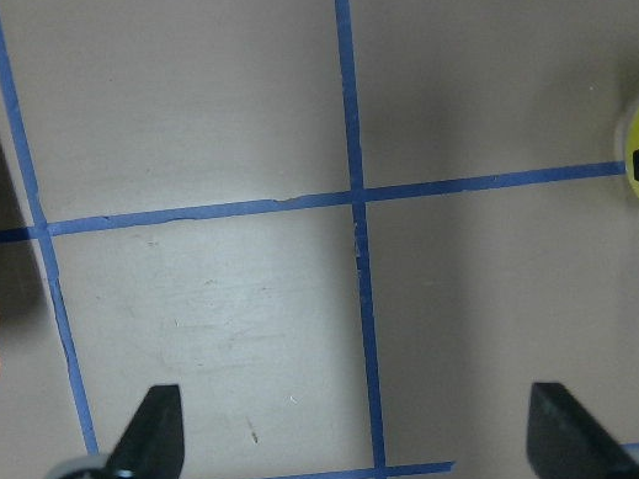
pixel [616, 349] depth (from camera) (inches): 18.0
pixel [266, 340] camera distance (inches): 17.8
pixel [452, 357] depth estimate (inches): 18.0
